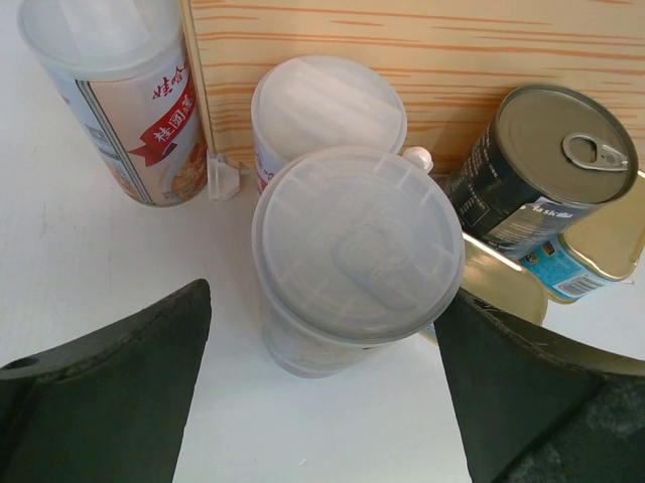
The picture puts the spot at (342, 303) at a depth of 10.7 cm.
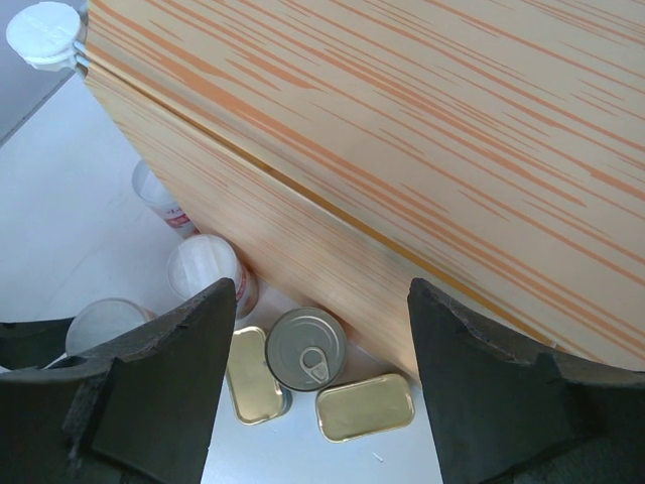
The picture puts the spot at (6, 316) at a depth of 47.5 cm.
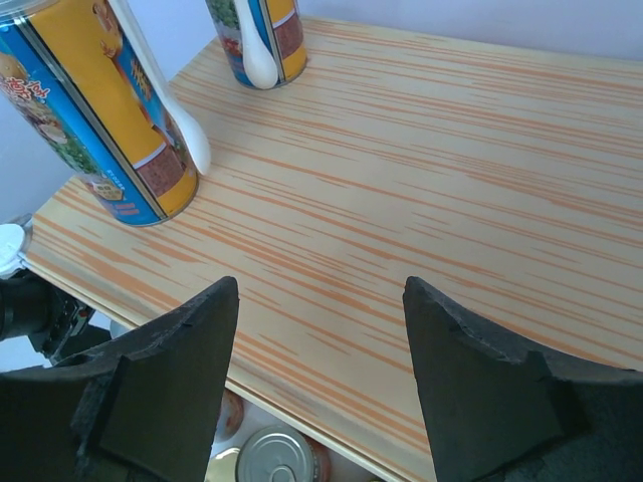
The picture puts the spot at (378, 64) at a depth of 31.1 cm.
